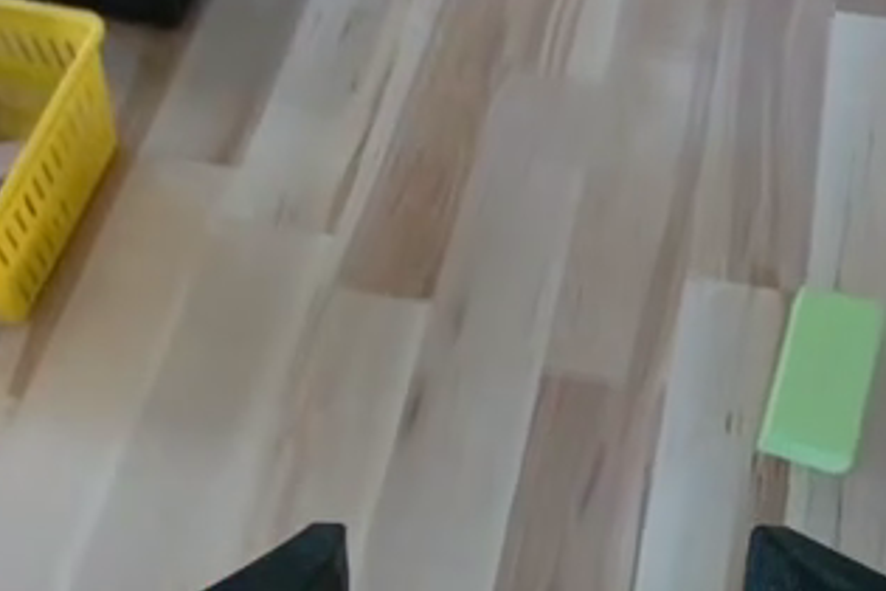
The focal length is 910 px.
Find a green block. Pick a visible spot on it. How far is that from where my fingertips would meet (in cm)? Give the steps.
Where the fingertips would meet: pixel (567, 572), depth: about 11.0 cm
Green block: pixel (808, 420), depth: about 29.8 cm
Ahead = object depth - fingertip depth = 29.8 - 11.0 = 18.8 cm
Right of the fingertips: about 9.7 cm
Down from the fingertips: about -1.7 cm
Total distance = sqrt(ahead^2 + right^2 + down^2) = sqrt(18.8^2 + 9.7^2 + (-1.7)^2) = 21.2 cm
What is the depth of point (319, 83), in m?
0.38
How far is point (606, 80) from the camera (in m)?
0.38
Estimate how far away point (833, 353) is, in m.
0.31
